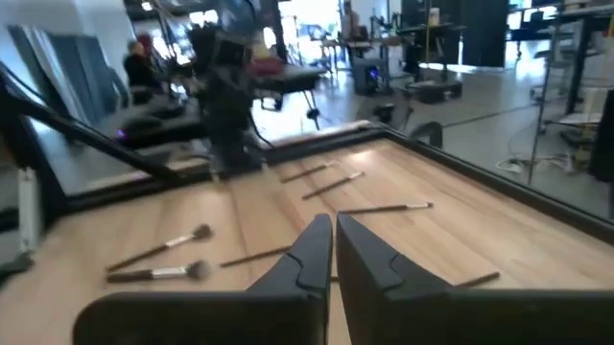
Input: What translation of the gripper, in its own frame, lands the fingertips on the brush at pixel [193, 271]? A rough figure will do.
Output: left: 15 cm, down: 20 cm, forward: 23 cm
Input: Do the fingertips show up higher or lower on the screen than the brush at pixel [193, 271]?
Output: higher
